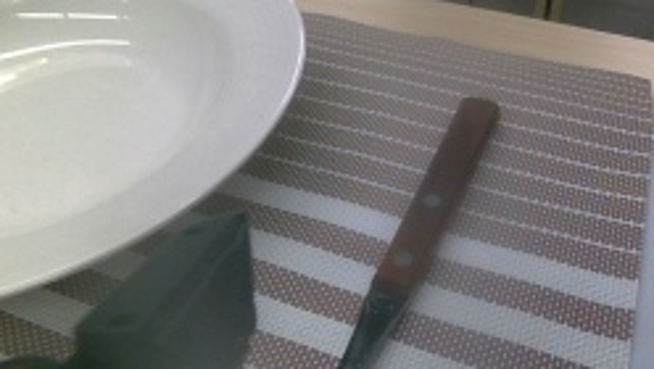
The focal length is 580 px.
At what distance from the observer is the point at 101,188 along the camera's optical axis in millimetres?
215

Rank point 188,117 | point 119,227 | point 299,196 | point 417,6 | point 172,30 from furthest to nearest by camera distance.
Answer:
point 417,6 > point 172,30 > point 188,117 > point 299,196 > point 119,227

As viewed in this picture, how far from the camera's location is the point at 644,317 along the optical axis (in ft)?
0.518

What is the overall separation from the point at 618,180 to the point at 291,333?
0.419 ft

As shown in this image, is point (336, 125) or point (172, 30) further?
point (172, 30)

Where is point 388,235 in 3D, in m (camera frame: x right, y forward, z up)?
(0.021, 0.192, -0.017)

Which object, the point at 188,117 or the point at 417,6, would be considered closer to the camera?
the point at 188,117

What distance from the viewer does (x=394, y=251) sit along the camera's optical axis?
0.594ft

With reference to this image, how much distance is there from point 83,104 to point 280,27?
90mm

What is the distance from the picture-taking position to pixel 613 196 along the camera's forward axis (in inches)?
7.57

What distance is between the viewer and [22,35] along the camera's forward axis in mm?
283

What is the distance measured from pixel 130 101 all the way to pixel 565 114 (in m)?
0.180

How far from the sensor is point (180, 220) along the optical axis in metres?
0.210

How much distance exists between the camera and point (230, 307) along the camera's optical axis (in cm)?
9.2

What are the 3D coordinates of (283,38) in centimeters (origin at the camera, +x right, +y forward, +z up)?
(-1.5, 22.2, 5.5)

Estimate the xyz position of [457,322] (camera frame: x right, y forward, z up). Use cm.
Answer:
(3.9, 16.6, -4.1)

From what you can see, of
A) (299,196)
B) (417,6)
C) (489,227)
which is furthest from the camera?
(417,6)

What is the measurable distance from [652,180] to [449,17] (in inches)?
6.66

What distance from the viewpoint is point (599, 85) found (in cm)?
25.3

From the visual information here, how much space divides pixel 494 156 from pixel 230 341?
0.490ft

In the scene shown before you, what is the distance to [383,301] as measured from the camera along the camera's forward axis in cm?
17.1

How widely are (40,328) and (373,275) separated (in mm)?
101

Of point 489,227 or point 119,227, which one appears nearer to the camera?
point 119,227
